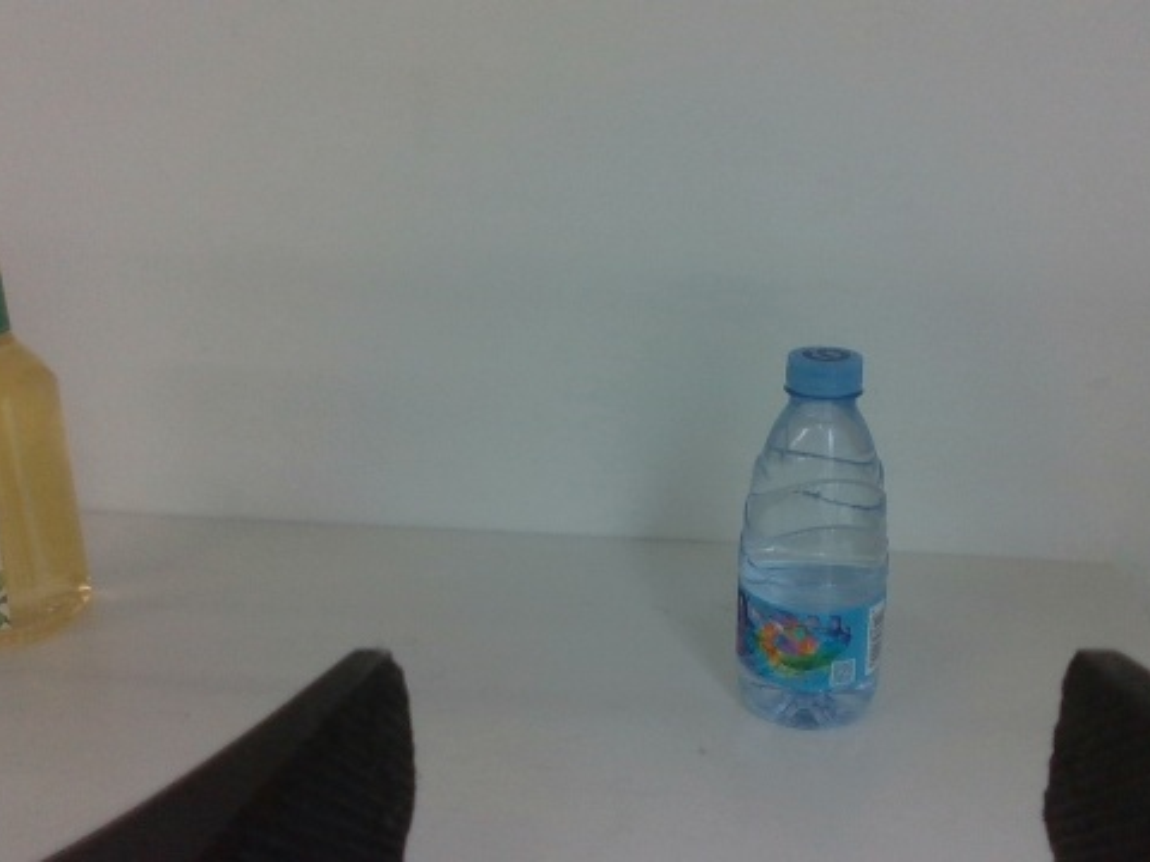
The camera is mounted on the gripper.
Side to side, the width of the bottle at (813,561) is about 6.2 centimetres.
